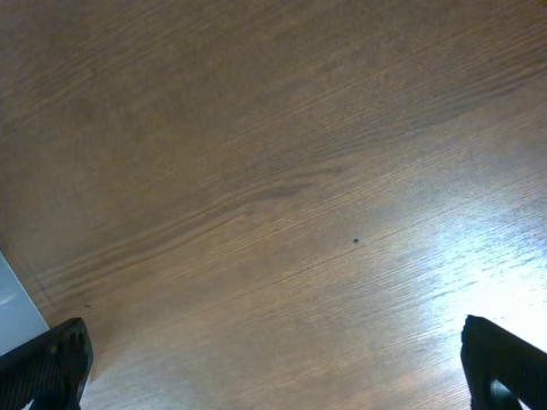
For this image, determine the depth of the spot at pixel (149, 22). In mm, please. 328
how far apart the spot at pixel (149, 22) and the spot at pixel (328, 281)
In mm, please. 294
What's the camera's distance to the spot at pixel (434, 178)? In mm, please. 343
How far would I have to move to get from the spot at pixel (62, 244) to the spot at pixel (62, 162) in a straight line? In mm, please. 83
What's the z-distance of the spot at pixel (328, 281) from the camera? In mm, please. 365
